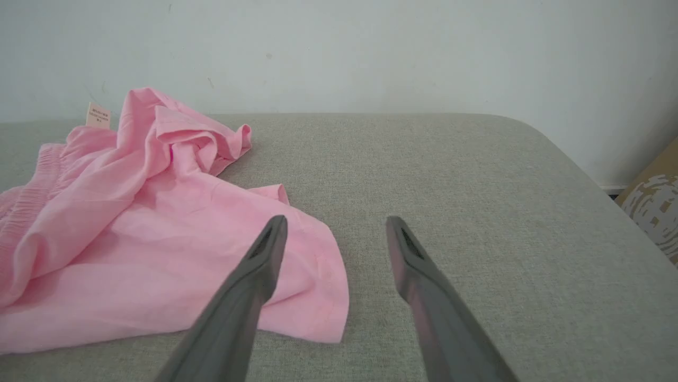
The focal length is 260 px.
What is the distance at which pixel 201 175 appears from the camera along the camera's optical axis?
0.734 ft

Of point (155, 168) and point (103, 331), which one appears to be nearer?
point (103, 331)

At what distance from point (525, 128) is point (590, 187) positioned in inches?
5.98

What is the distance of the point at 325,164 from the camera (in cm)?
28.7

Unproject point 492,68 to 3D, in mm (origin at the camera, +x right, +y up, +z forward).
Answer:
(295, 232, 490)

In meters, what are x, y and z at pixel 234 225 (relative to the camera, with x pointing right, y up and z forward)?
(-0.080, -0.027, 0.204)

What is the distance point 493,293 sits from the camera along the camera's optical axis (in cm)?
18.7

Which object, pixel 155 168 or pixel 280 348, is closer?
pixel 280 348

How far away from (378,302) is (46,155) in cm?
33.0

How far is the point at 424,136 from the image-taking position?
0.35 meters

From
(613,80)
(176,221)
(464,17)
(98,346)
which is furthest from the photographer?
(613,80)

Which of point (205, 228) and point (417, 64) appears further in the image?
point (417, 64)

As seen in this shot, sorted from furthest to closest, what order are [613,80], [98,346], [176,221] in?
[613,80] > [176,221] > [98,346]

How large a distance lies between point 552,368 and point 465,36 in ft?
1.61

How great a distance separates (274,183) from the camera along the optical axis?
0.26 meters

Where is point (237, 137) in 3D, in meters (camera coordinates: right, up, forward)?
(-0.106, 0.057, 0.277)

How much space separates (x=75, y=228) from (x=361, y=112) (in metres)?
0.48

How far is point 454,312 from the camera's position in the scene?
0.07m

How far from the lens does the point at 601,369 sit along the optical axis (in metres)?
0.15

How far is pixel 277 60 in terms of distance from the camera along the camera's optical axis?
0.48m

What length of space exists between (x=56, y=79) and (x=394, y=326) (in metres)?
0.76

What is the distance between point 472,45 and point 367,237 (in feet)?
1.45

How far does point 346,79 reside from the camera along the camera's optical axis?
0.51m
